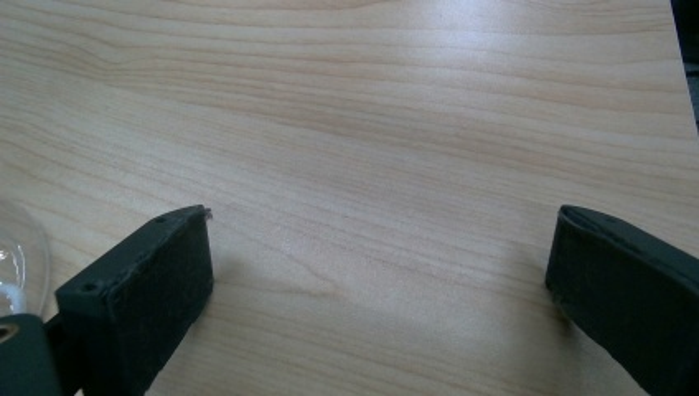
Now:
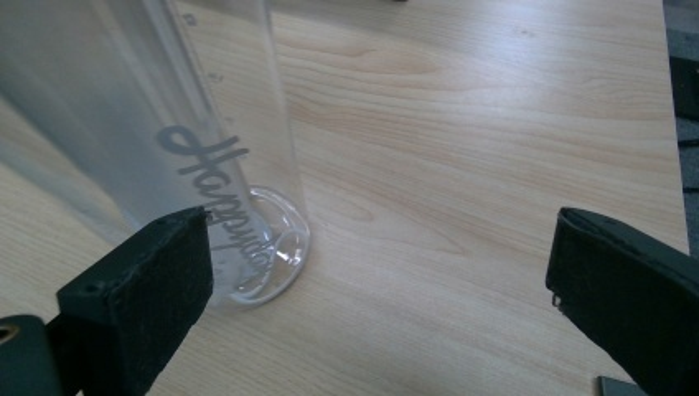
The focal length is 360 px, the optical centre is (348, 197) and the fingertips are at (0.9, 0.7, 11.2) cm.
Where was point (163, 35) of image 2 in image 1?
out of view
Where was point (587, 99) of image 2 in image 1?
[546, 8]
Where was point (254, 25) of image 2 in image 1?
out of view
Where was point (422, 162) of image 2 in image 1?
[277, 128]
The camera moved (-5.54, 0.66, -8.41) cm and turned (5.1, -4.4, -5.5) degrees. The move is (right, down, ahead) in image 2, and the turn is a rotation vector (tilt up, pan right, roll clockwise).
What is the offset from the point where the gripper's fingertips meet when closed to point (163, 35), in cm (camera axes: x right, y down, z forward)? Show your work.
In image 1: out of view, so can't triangulate
Estimated depth ≈ 10.0 cm
Right of the camera = (x - centre x) × depth / focal length = (163 - 348) × 10.0 / 360 = -5.1 cm
Down from the camera = (y - centre y) × depth / focal length = (35 - 197) × 10.0 / 360 = -4.5 cm
Offset = (right, down, depth) - fingertips = (-5.1, -4.5, 10.0) - (0.9, 0.7, 11.2) = (-6.0, -5.2, -1.2) cm
Is that point where the fingertips would close? no
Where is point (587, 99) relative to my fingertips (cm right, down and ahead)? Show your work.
In image 1: (546, 8)
Lens distortion: small
With the camera's turn undone = (546, 8) rotated by (-5.1, 4.4, 5.5) degrees = (591, 60)
Parallax in y = 60 - 99 = -39 px
Pixels from centre = 60 - 197 = -137 px
Depth = (focal length × move down - pixels from centre × move ahead) / parallax = (360 × 0.66 - (-137) × (-8.41)) / (-39) = (237.6 - 1152.17) / (-39) = -914.57 / (-39) = 23.5 cm
Right of the camera ≈ 15.8 cm
Down from the camera ≈ -6.4 cm
Offset = (right, down, depth) - fingertips = (15.8, -6.4, 23.5) - (0.9, 0.7, 11.2) = (14.9, -7.1, 12.3) cm
Is that point where the fingertips would close? no
